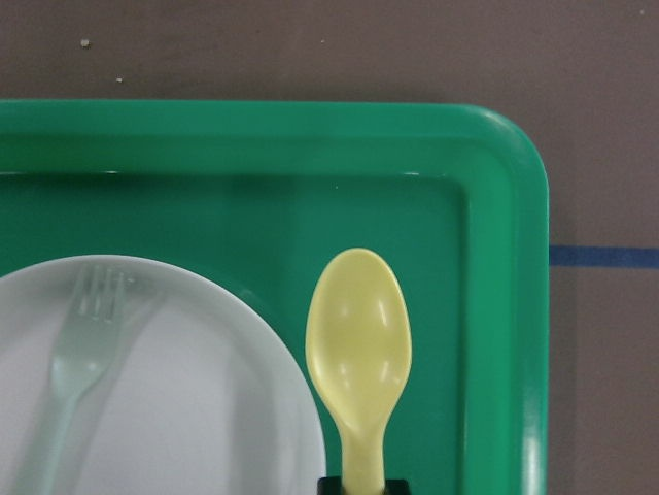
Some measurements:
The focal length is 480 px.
* **sensor-to-point column 356, row 459 distance (cm):** 14.2
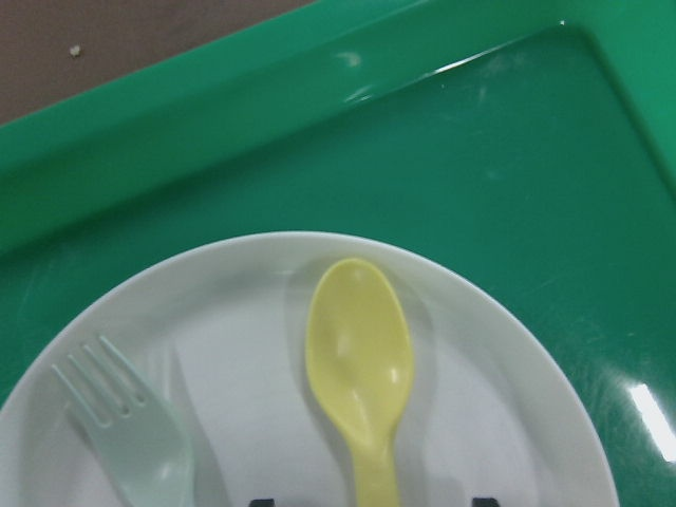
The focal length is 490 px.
* **sensor-to-point column 434, row 118 distance (cm):** 18.0
